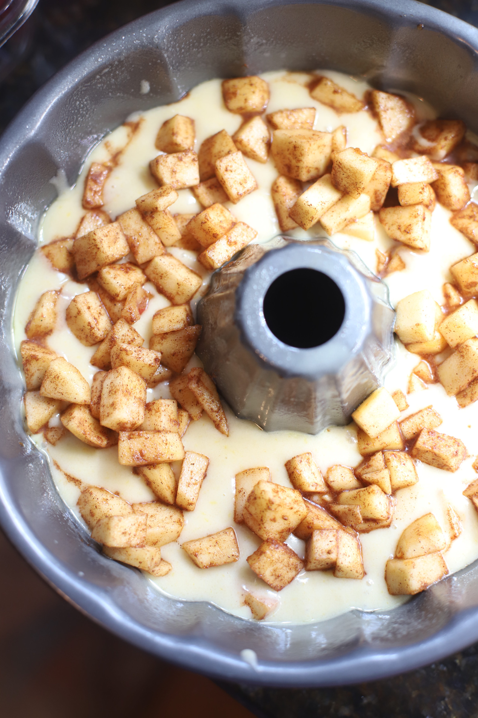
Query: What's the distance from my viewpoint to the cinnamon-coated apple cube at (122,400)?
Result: Depth: 34.1 cm.
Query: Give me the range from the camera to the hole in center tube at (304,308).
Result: About 36.1 cm.
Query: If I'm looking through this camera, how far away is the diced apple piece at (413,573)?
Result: 33.8 cm, roughly.
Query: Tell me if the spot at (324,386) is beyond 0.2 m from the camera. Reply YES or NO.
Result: YES
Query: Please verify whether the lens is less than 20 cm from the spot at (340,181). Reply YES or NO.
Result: NO
